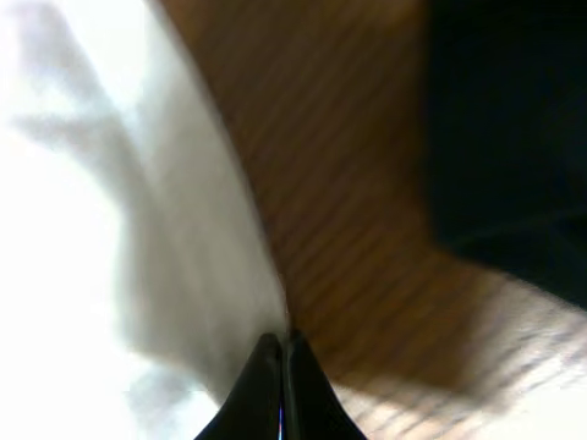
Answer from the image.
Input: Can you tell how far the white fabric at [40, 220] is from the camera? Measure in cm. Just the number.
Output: 11
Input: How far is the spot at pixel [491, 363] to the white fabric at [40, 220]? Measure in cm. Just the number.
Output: 12
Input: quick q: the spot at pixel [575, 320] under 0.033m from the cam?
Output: No
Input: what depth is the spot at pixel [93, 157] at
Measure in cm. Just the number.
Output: 10
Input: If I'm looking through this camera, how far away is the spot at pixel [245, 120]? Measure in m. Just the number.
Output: 0.09
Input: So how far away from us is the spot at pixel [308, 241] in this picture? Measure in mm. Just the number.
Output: 91
